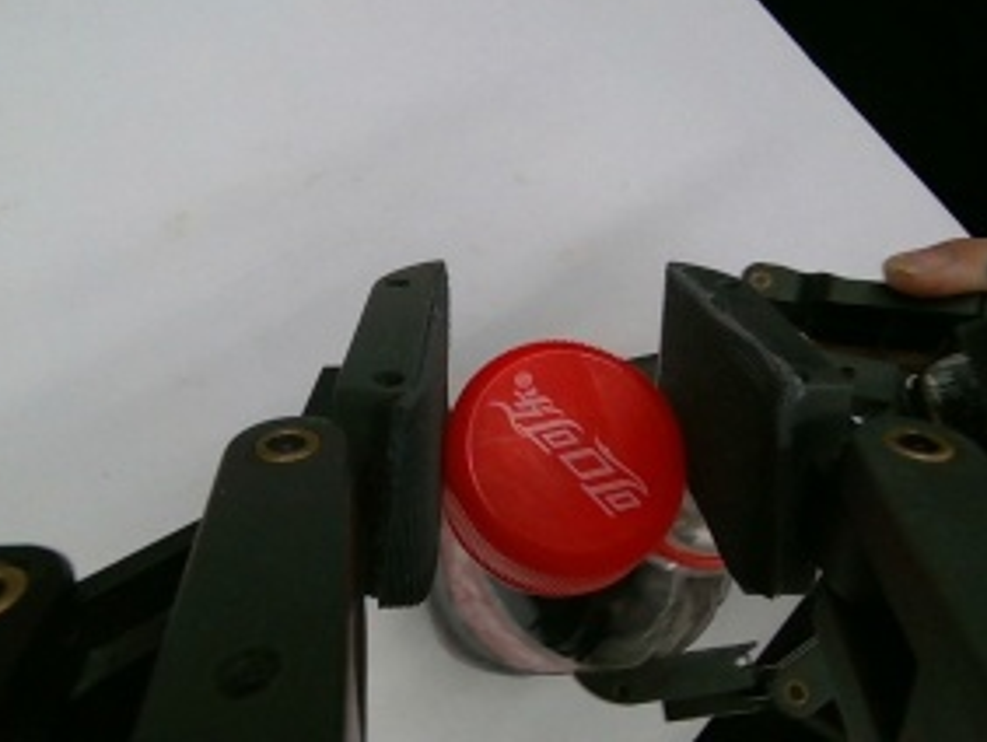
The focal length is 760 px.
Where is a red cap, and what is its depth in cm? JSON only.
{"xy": [561, 432], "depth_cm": 8.6}
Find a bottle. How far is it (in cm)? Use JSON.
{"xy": [582, 582], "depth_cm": 8.3}
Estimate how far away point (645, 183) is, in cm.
38.8
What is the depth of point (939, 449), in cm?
7.1
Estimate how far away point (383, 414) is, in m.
0.075
